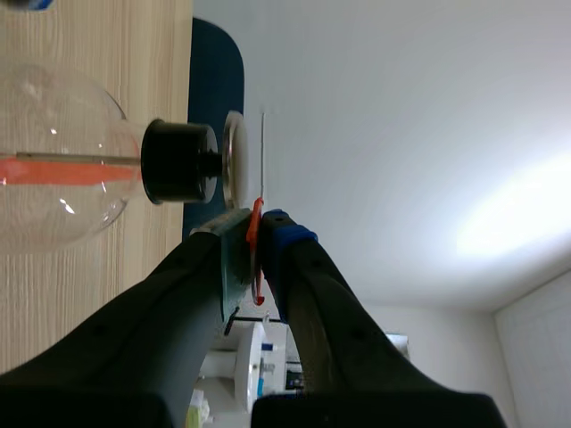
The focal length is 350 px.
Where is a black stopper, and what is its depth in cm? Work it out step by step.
Pixel: (181, 162)
Endpoints: (181, 124), (181, 201)
Span in the image = 201 − 124 = 77 px
Real span ≈ 3.4 cm
Distance from the camera = focal length × real span / span in the image = 350 × 3.4 / 77 = 15.5 cm
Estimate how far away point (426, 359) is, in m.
2.415
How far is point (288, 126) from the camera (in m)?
1.233
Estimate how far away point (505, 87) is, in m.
1.065
